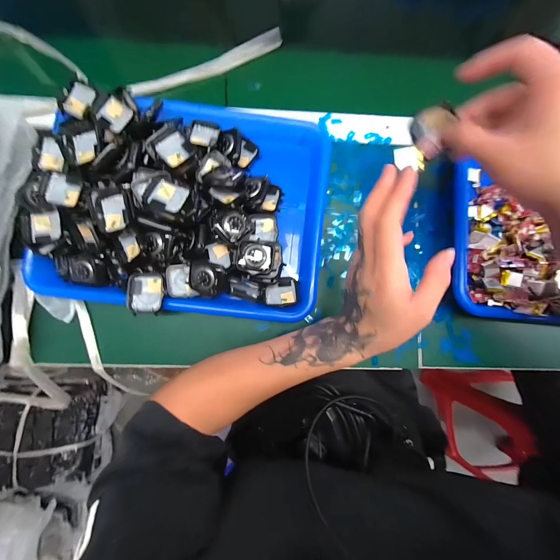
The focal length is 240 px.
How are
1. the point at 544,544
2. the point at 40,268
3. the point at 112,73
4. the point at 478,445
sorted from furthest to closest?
the point at 478,445 → the point at 112,73 → the point at 40,268 → the point at 544,544

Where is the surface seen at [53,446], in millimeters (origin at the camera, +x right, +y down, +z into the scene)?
(-701, 516, 744)

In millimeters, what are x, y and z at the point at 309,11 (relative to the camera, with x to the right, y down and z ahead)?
(92, -825, 740)

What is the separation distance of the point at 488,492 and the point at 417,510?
7.0 centimetres

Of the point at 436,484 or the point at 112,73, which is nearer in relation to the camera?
the point at 436,484

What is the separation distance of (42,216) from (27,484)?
96.6 cm

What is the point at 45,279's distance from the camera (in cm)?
27.6

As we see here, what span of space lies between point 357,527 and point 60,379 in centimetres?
84.7

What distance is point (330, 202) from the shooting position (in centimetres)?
32.2

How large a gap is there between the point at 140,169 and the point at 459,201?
0.376 meters

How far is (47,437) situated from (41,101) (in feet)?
3.051

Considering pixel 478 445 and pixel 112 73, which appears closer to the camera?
pixel 112 73

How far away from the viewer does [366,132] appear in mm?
333

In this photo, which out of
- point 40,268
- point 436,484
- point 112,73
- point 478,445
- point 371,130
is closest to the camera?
point 436,484

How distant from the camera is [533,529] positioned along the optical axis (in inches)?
7.76

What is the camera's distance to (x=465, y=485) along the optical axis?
236 mm

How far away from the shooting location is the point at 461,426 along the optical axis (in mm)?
1083

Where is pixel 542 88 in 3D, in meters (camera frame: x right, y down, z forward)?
(0.194, -0.142, 0.178)

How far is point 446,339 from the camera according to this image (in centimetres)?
31.0

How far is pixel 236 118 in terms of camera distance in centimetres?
30.3

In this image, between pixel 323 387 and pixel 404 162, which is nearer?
pixel 404 162

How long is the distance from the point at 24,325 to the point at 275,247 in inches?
11.92

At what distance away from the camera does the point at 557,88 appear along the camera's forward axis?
17.0 centimetres
